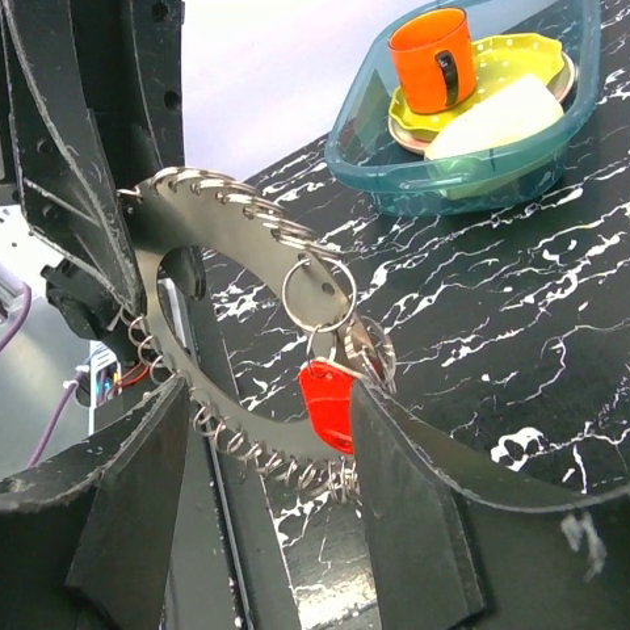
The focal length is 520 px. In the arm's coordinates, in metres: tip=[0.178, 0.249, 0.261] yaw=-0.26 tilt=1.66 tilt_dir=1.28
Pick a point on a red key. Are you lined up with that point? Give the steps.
Red key: at (328, 404)
Where the gripper would land if it went straight down: (436, 619)
Gap right in the picture ~ 0.010 m, after correcting for the viewing angle (in raw pixels, the point is left of the landing spot)
Gap up in the picture ~ 0.008 m
Picture right, in the arm's axes = (cos(yaw), sin(yaw)) = (cos(-0.26), sin(-0.26)) = (0.966, -0.257)
Picture up, in the arm's axes = (-sin(yaw), cos(yaw)) = (0.257, 0.966)
Move = gap right * picture right + gap up * picture up = 0.010 * (0.966, -0.257) + 0.008 * (0.257, 0.966) = (0.012, 0.005) m
New position = tip + move = (0.178, 0.249) + (0.012, 0.005) = (0.190, 0.254) m
Length of the move = sqrt(0.012**2 + 0.005**2) = 0.013 m
Lined up (within 0.02 m)? 0.013 < 0.02, so yes
